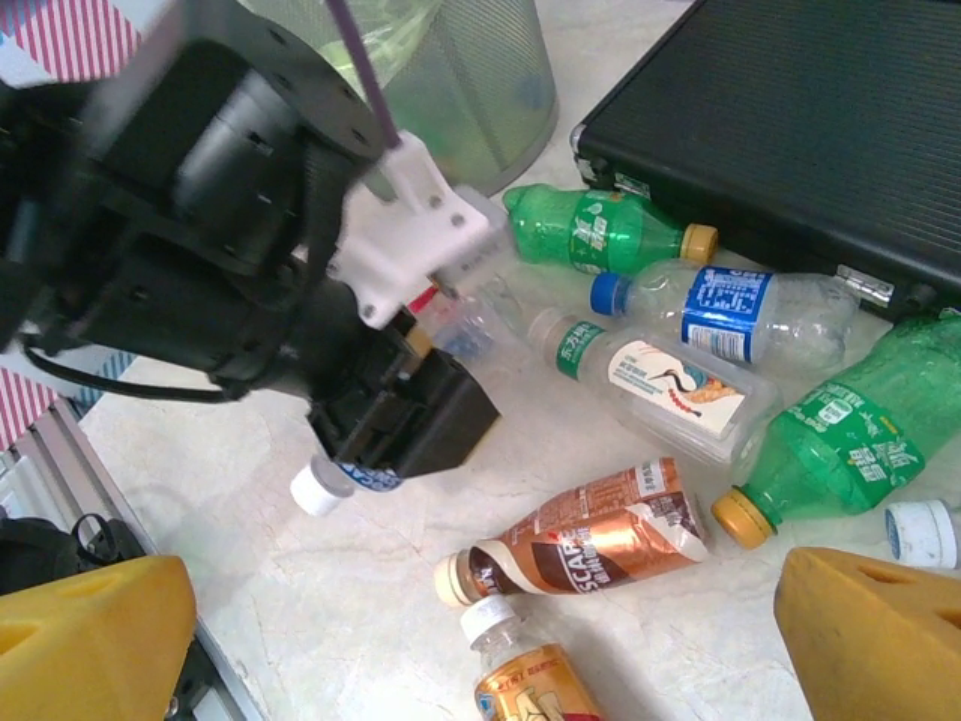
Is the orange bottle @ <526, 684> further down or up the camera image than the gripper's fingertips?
Down.

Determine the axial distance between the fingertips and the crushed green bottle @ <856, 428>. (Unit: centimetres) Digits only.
17.4

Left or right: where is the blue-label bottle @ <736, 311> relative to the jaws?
right

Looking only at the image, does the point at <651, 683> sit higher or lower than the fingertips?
Lower.

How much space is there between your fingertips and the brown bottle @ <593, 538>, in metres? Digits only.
0.237

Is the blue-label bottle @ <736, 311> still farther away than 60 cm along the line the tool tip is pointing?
No.

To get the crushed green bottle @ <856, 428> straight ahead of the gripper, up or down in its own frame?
down

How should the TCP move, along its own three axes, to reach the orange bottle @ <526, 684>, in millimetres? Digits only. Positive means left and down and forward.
-24, 202, 125

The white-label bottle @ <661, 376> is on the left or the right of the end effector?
right

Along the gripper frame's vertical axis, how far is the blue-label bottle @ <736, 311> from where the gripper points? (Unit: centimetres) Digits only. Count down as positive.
5.3

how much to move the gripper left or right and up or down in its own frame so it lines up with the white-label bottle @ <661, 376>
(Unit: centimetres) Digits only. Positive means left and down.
-10.5, 8.4

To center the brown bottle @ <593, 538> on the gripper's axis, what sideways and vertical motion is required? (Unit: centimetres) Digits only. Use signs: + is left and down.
-6.2, 15.0

